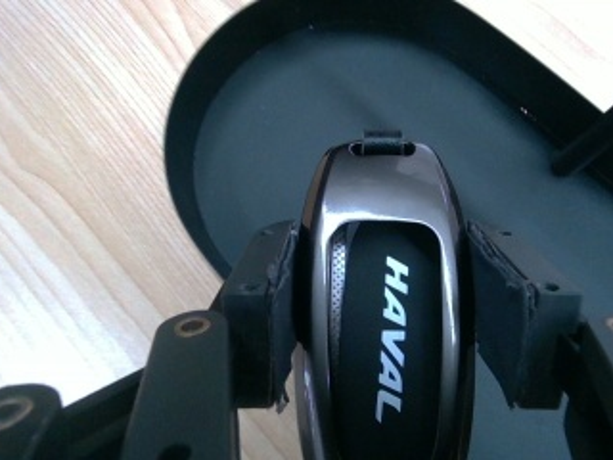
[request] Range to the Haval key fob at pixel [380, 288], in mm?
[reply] 84 millimeters
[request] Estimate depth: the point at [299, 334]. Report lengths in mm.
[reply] 90 millimeters
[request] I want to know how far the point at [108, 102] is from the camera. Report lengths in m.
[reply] 0.222 meters
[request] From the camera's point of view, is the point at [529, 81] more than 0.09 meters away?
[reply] yep
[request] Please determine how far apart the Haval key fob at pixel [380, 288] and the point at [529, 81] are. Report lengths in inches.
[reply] 5.6 inches
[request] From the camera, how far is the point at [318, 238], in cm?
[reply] 8.8 centimeters
